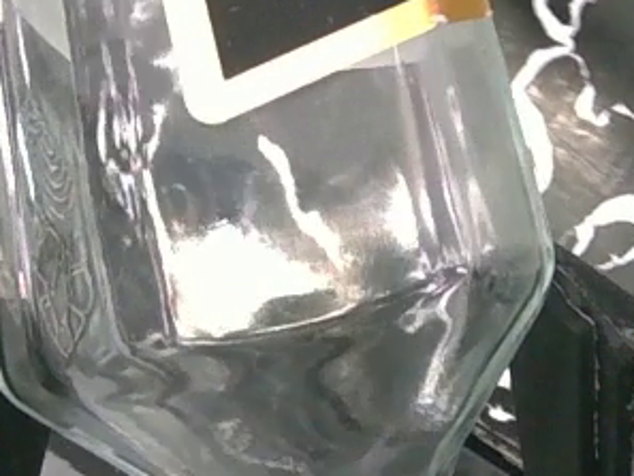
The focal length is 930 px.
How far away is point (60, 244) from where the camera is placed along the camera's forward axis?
115mm

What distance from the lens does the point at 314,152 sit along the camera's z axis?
0.346 feet

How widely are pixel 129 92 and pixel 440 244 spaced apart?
0.041m

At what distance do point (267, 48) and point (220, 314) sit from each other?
0.031 m

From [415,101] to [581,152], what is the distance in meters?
0.206

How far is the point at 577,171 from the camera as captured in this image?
0.976 feet

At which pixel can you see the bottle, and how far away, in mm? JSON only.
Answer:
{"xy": [259, 33], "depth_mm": 105}

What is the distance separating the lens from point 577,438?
0.367 ft

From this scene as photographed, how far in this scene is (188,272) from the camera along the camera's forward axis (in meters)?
0.109

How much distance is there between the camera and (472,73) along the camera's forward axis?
0.105m

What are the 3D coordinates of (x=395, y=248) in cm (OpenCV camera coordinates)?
(0.9, 0.1, 10.6)

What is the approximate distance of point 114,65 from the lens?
0.112 meters

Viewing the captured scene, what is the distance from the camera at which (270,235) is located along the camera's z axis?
0.107 meters

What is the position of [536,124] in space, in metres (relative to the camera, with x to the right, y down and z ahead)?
(0.072, -0.037, 0.297)

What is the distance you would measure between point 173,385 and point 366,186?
0.033 m
